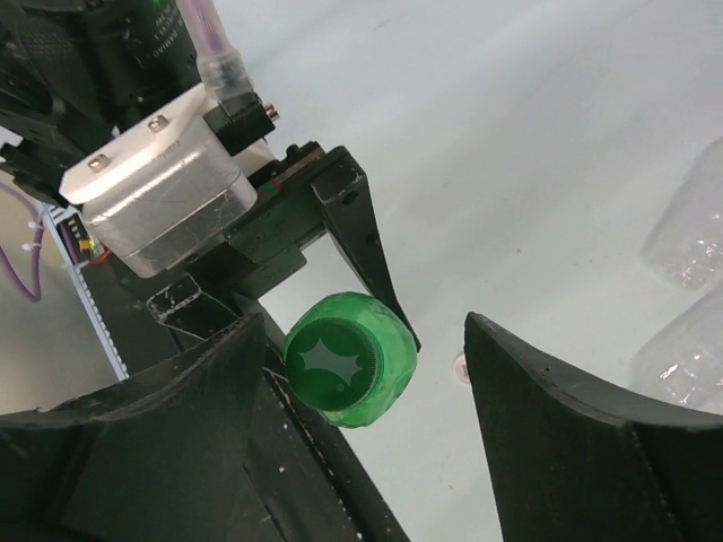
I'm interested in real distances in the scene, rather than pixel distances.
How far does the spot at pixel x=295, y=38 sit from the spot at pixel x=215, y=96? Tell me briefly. Roughly 512 millimeters in a straight line.
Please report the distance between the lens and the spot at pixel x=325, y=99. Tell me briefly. The spot at pixel x=325, y=99 sits about 534 millimeters away.
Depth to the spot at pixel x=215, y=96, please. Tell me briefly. The depth is 128 millimeters.
